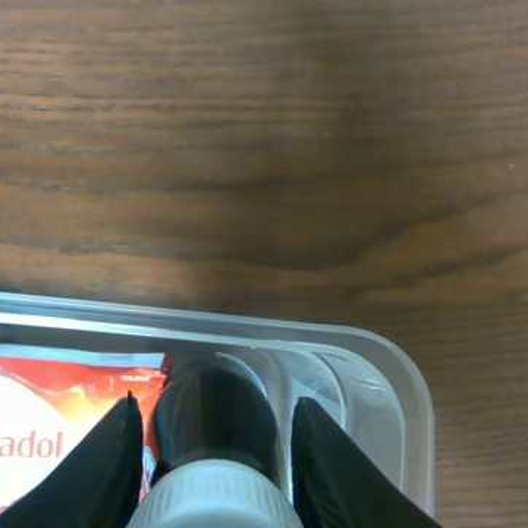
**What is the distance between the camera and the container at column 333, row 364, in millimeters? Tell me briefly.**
It's roughly 195 millimetres from the lens.

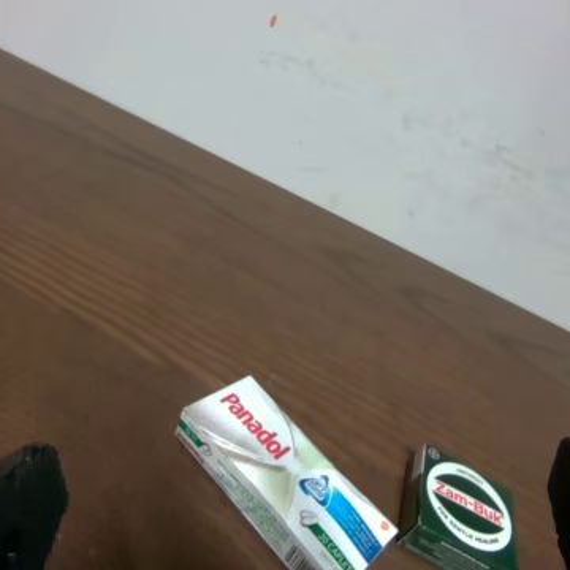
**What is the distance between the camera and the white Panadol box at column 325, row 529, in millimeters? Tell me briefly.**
It's roughly 245 millimetres from the lens.

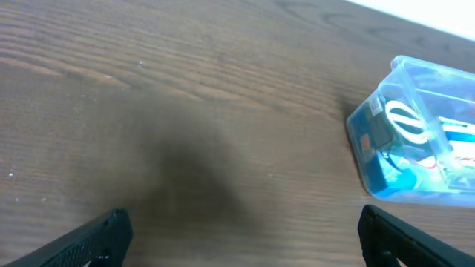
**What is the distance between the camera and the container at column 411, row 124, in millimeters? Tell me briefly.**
It's roughly 261 millimetres from the lens.

